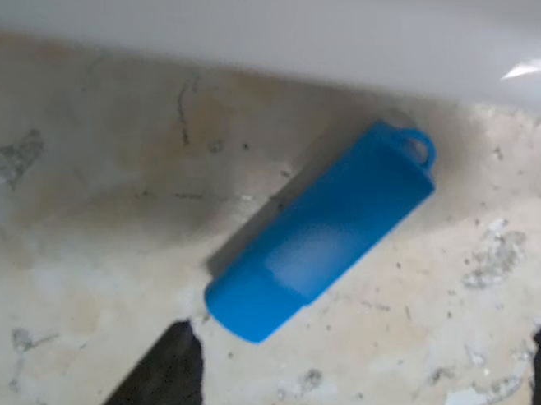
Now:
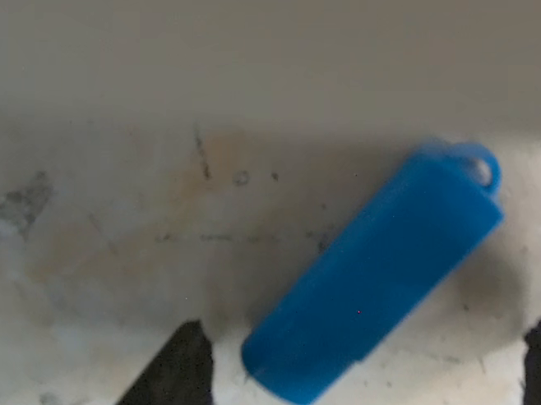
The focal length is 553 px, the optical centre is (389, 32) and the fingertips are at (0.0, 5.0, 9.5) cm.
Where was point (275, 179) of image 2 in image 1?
[246, 148]
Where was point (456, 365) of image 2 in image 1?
[386, 312]
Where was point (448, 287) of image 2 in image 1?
[384, 246]
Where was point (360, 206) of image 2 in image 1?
[317, 175]
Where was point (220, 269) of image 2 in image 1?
[191, 223]
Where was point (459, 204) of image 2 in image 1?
[400, 178]
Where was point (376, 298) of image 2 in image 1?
[326, 255]
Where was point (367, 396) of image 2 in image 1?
[308, 337]
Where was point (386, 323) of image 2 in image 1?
[332, 276]
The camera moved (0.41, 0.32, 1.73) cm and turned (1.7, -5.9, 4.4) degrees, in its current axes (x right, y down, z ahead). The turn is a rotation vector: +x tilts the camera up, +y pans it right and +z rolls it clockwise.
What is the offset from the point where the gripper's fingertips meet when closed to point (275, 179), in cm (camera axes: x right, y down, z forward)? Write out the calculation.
Same point in image 1: (246, 148)
Lens distortion: small
Corrected for the turn = (246, 148) rotated by (-1.7, 5.9, -4.4) degrees = (314, 171)
Shift in x = 314 - 275 = 39 px
Pixels from centre = 314 - 389 = -75 px
Depth = (focal length · move right - pixels from centre · move ahead) / shift = (553 · 0.41 - (-75) · 1.73) / 39 = (226.73 - (-129.75)) / 39 = 356.48 / 39 = 9.1 cm
Right of the camera = (x - centre x) · depth / focal length = (275 - 389) · 9.1 / 553 = -1.9 cm
Down from the camera = (y - centre y) · depth / focal length = (179 - 32) · 9.1 / 553 = 2.4 cm
From the fingertips = (right, down, depth) - fingertips = (-1.9, 2.4, 9.1) - (0.0, 5.0, 9.5) = (-1.9, -2.6, -0.4) cm
Between the fingers? no
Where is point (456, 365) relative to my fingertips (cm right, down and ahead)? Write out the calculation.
Same point in image 1: (386, 312)
Lens distortion: small
Corrected for the turn = (386, 312) rotated by (-1.7, 5.9, -4.4) degrees = (466, 332)
Shift in y = 332 - 365 = -33 px
Pixels from centre = 332 - 32 = 300 px
Depth = (focal length · move down - pixels from centre · move ahead) / shift = (553 · 0.32 - 300 · 1.73) / (-33) = (176.96 - 519) / (-33) = -342.04 / (-33) = 10.4 cm
Right of the camera ≈ 1.3 cm
Down from the camera ≈ 5.9 cm
From the fingertips = (right, down, depth) - fingertips = (1.3, 5.9, 10.4) - (0.0, 5.0, 9.5) = (1.3, 0.9, 0.9) cm
Between the fingers? maybe
